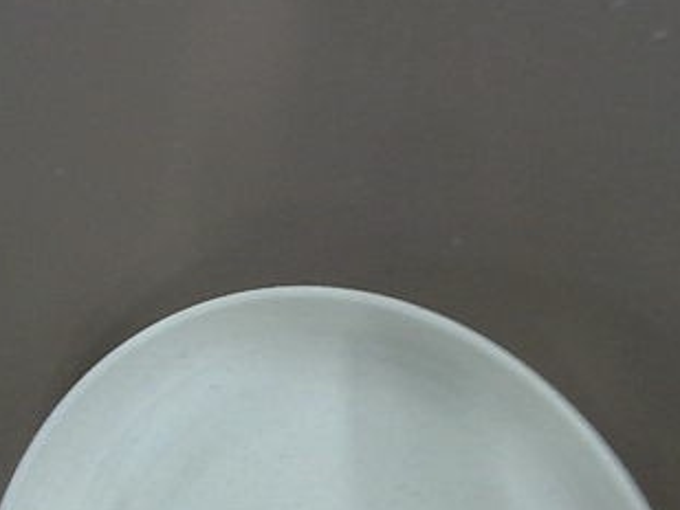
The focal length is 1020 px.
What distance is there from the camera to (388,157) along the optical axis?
0.300 meters

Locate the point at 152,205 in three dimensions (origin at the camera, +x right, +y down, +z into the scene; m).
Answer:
(-0.060, -0.016, 0.326)

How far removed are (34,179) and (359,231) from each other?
0.388 ft

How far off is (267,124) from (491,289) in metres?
0.087

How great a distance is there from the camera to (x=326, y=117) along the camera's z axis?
0.308m

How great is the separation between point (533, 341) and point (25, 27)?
0.204 metres

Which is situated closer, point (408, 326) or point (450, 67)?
point (408, 326)

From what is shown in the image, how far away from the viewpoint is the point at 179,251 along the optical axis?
1.054 feet

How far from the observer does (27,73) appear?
1.139 feet

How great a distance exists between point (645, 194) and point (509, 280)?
43 mm

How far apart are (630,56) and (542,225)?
5.3 cm

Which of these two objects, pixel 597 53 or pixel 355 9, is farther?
pixel 355 9

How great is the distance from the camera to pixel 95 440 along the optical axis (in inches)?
11.86

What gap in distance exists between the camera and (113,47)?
1.103 ft

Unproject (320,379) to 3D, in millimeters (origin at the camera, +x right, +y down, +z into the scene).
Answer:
(-6, 35, 292)

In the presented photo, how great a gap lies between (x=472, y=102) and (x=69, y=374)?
155mm

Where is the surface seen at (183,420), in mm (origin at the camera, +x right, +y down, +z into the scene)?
(-46, 49, 304)

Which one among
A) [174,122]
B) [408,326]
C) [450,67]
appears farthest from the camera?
[174,122]

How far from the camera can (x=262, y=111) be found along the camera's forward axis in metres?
0.315

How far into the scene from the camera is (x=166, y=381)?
11.74 inches

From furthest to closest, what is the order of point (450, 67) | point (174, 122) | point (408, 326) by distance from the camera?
point (174, 122), point (450, 67), point (408, 326)

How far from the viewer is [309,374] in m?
0.293

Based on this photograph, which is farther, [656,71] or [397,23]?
[397,23]
